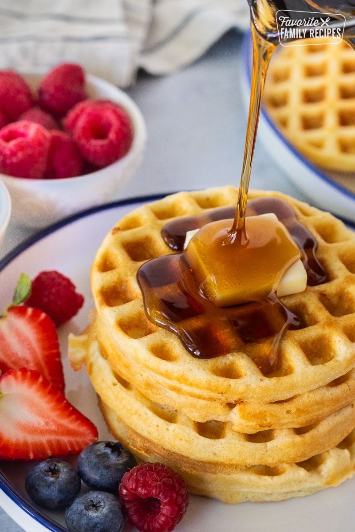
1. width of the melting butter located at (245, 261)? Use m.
Around 0.034 meters
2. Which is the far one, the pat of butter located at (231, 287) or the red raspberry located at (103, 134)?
The red raspberry
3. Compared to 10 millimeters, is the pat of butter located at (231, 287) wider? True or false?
True
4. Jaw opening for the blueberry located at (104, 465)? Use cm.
Around 1.6 centimeters
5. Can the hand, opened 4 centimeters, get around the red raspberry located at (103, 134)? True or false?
True
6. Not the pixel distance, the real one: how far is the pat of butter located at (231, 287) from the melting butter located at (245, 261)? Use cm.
Around 1.0 centimeters
